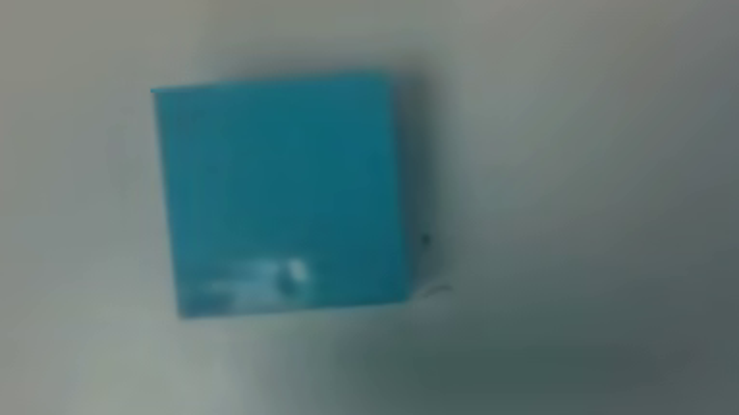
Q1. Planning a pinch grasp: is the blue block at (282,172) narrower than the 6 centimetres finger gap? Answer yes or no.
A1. yes

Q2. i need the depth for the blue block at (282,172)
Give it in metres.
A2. around 0.191 metres

